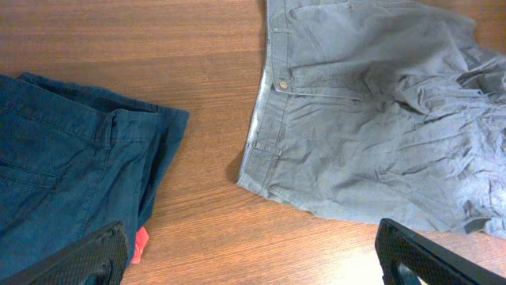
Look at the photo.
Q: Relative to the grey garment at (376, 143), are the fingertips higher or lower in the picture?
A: Lower
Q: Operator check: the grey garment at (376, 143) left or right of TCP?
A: Right
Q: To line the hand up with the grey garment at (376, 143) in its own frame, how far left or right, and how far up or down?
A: Right 222mm, down 133mm
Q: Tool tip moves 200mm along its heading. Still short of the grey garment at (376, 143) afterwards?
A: Yes
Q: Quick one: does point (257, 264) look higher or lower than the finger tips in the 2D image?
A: Lower
